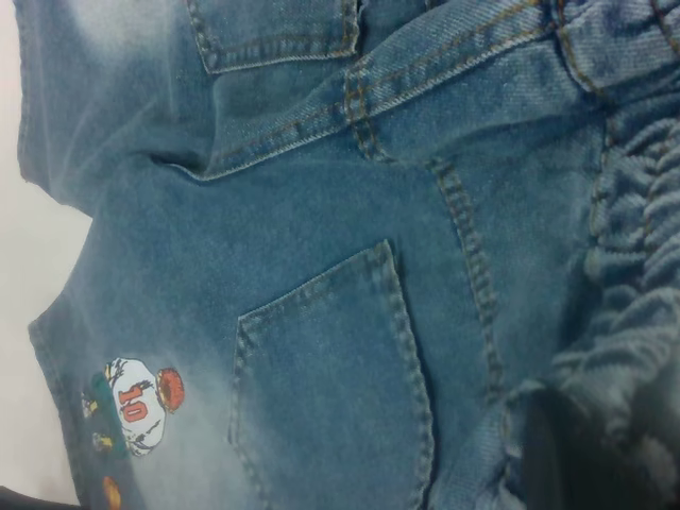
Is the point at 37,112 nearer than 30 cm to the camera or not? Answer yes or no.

No.

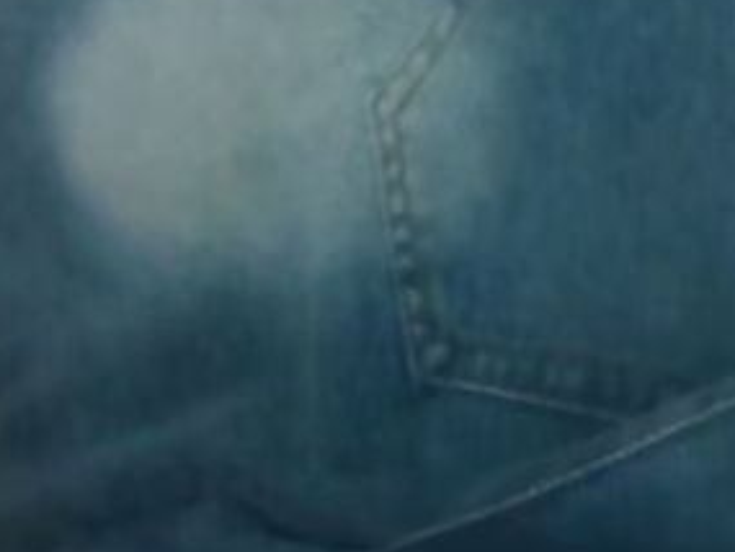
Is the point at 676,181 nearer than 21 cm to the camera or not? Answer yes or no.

No.

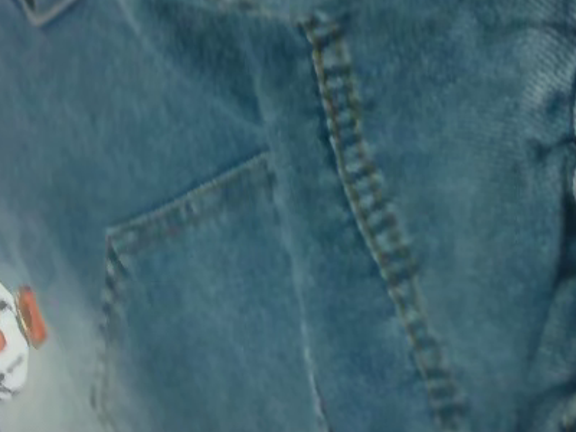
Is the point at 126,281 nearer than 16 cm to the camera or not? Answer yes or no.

No.

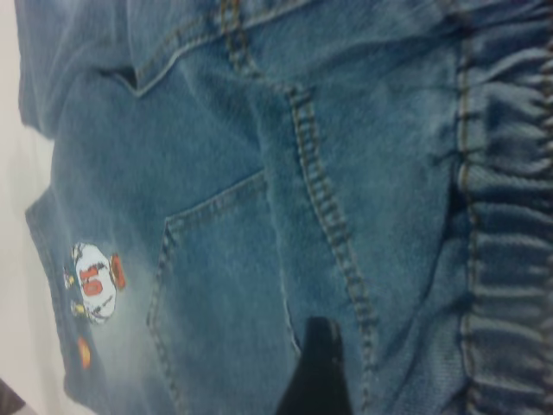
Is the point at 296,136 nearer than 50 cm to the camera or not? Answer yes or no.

Yes.

